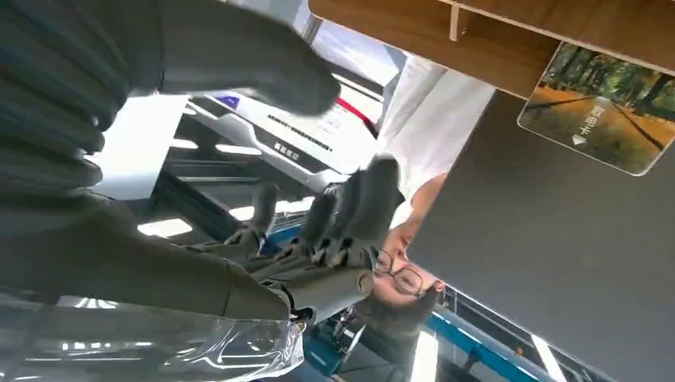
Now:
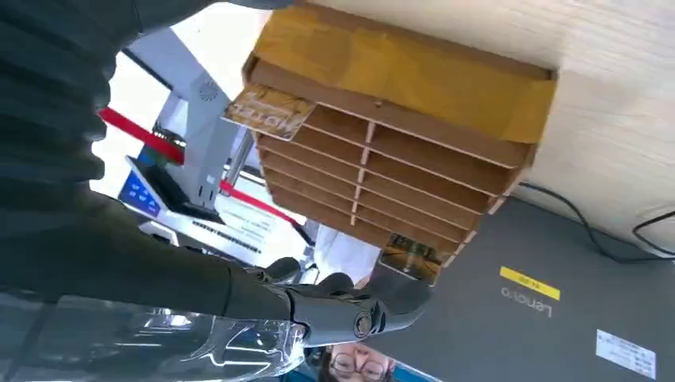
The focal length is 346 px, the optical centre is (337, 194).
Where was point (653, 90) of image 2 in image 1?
out of view
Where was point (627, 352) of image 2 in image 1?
out of view
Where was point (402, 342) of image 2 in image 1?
[500, 276]
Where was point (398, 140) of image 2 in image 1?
out of view
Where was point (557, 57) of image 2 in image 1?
out of view
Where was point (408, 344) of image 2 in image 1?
[512, 280]
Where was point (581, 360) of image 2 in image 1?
out of view
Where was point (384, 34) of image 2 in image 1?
out of view
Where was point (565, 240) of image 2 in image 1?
out of view
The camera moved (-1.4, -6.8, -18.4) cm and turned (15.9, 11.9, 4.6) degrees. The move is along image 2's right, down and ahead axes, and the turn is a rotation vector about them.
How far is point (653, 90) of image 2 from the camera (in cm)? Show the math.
Same point in image 1: out of view, so can't triangulate
Depth ~ 20.5 cm
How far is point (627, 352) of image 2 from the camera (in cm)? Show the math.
Same point in image 1: out of view, so can't triangulate
Depth ~ 38.5 cm
